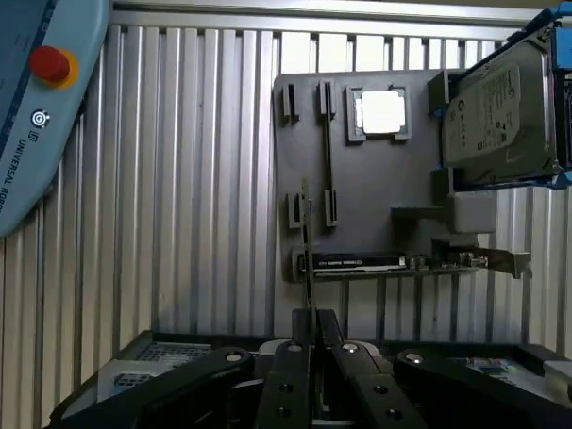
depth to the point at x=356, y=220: 384 millimetres
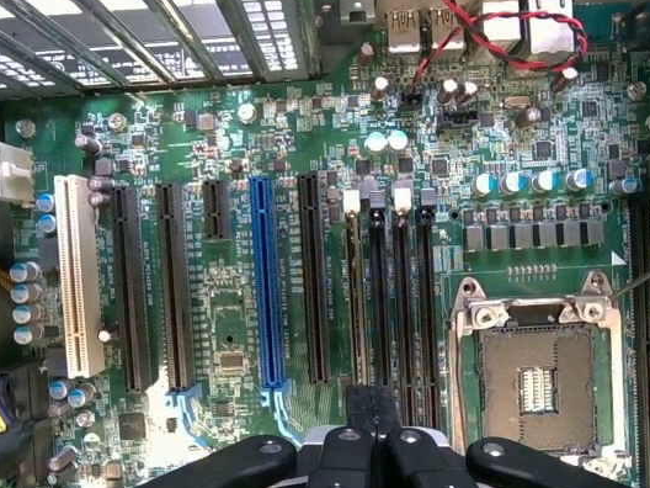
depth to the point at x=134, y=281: 213 millimetres
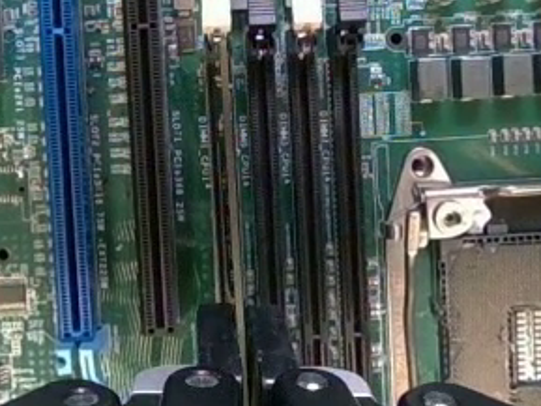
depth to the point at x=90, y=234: 185 millimetres
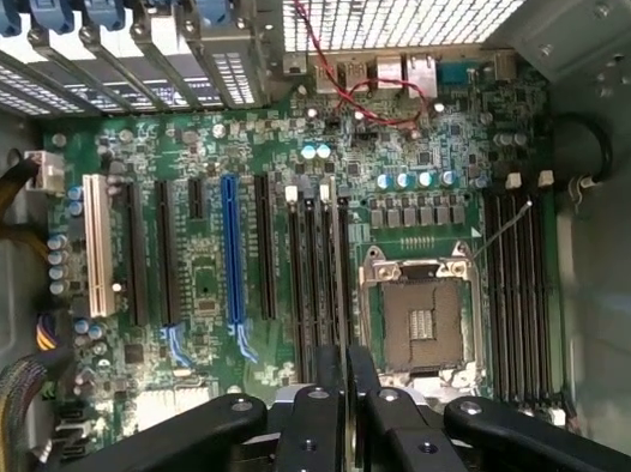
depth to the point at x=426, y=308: 303 millimetres
